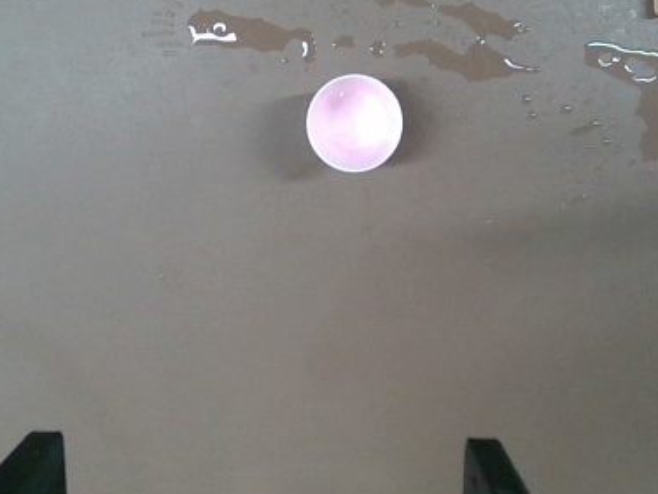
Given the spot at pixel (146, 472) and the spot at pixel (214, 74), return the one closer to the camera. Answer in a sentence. Weighing the spot at pixel (146, 472) against the spot at pixel (214, 74) for camera distance, the nearer is the spot at pixel (214, 74).
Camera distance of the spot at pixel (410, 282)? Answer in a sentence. The estimated depth of the spot at pixel (410, 282) from the camera is 656mm.
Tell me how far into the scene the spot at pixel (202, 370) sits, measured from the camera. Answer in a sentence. The z-distance from the camera to the spot at pixel (202, 370) is 679mm.
